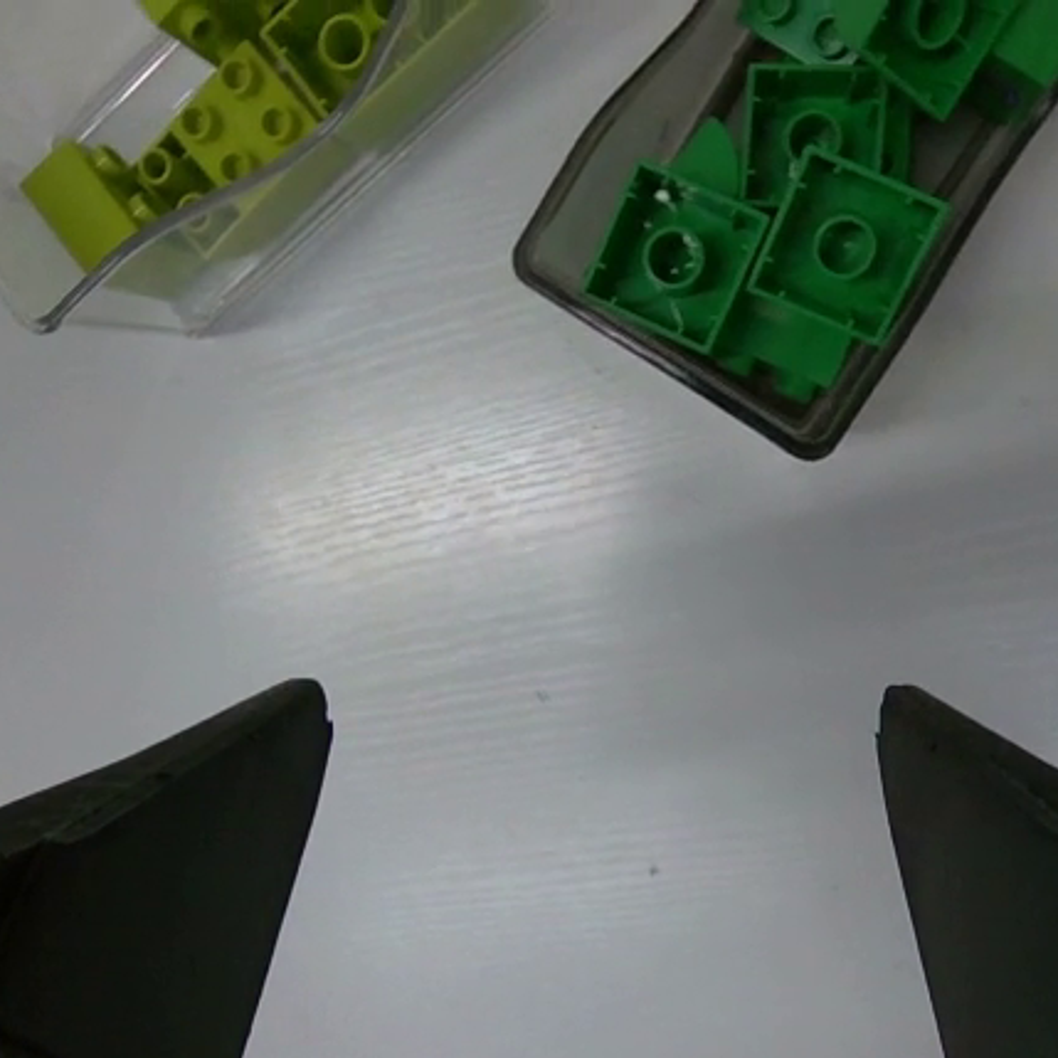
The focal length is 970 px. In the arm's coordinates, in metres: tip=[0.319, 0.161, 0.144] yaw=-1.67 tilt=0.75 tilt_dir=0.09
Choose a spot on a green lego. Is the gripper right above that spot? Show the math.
Green lego: at (852, 240)
Spot straight below the gripper: (698, 592)
Gap right in the image ≈ 0.038 m
Gap up in the image ≈ 0.085 m
Image right, in the arm's axes = (cos(yaw), sin(yaw)) = (cos(-1.67), sin(-1.67)) = (-0.099, -0.995)
Image up, in the arm's axes = (-sin(yaw), cos(yaw)) = (0.995, -0.099)
Move = gap right × image right + gap up × image up = 0.038 × (-0.099, -0.995) + 0.085 × (0.995, -0.099) = (0.081, -0.046) m
New position = tip + move = (0.319, 0.161) + (0.081, -0.046) = (0.400, 0.115) m
Distance to move = √(0.081² + (-0.046)²) = 0.093 m
Lined up (within 0.02 m)? 0.093 ≥ 0.02, so no
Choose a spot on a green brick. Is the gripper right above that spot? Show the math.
Green brick: at (928, 48)
Spot straight below the gripper: (698, 592)
Gap right in the image ≈ 0.053 m
Gap up in the image ≈ 0.124 m
Image right, in the arm's axes = (cos(yaw), sin(yaw)) = (cos(-1.67), sin(-1.67)) = (-0.099, -0.995)
Image up, in the arm's axes = (-sin(yaw), cos(yaw)) = (0.995, -0.099)
Move = gap right × image right + gap up × image up = 0.053 × (-0.099, -0.995) + 0.124 × (0.995, -0.099) = (0.118, -0.065) m
New position = tip + move = (0.319, 0.161) + (0.118, -0.065) = (0.437, 0.096) m
Distance to move = √(0.118² + (-0.065)²) = 0.135 m
Lined up (within 0.02 m)? 0.135 ≥ 0.02, so no
